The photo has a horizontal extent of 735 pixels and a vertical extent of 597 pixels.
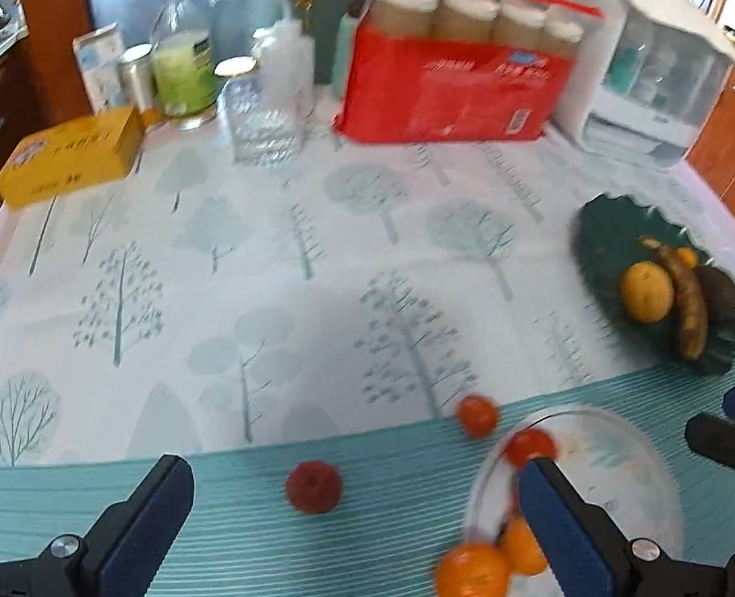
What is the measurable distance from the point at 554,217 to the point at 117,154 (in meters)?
0.482

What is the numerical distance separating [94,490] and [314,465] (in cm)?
15.7

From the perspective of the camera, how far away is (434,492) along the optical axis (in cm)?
24.2

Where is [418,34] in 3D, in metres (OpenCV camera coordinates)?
(0.050, -0.255, 0.337)

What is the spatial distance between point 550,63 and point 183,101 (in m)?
0.434

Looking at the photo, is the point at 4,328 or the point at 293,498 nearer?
the point at 293,498

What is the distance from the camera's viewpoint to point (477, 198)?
42.0cm

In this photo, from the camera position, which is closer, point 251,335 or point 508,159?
point 251,335

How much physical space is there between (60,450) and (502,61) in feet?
1.775

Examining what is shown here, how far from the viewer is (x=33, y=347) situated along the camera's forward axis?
0.875ft

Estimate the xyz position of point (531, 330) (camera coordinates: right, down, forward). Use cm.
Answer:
(13.6, 2.4, 32.6)

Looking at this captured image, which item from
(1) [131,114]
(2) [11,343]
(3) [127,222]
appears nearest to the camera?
(2) [11,343]

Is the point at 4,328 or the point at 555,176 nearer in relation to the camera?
the point at 4,328

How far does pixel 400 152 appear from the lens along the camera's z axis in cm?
45.6

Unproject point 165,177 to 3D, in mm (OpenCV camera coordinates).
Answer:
(-217, -138, 401)

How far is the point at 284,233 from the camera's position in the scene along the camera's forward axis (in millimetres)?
362

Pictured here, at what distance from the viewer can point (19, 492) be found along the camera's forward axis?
0.196 meters

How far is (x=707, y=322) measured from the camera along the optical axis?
0.315 meters

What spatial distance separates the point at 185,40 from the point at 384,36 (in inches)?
9.24

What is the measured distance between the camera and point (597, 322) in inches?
13.43

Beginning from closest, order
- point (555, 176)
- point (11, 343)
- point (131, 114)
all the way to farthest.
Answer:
point (11, 343) < point (131, 114) < point (555, 176)

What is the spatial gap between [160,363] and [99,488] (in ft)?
0.337

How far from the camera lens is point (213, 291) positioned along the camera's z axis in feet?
1.036
